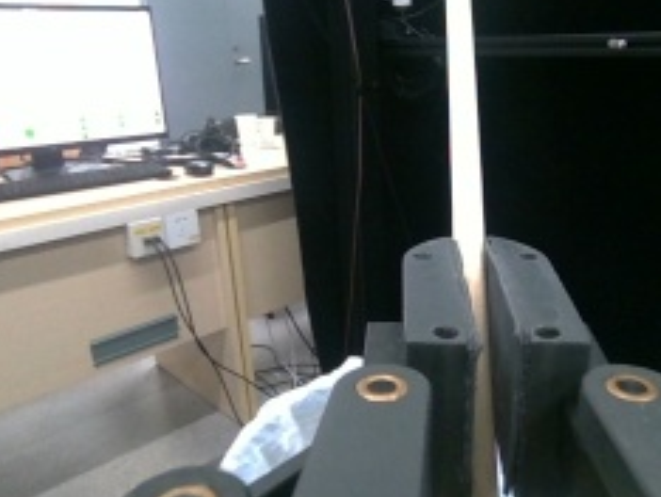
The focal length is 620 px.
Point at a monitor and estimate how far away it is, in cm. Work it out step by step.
Position in the image: (12, 80)
Opposite edges: (13, 153), (17, 6)
Span in pixels = sqrt((17 - 13)^2 + (153 - 6)^2) = 147 px
Actual span ≈ 35.5 cm
Distance from the camera = focal length * actual span / span in pixels = 620 * 35.5 / 147 = 149.7 cm
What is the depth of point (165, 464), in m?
1.627
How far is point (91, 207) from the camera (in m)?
1.362
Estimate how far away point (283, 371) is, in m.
2.035
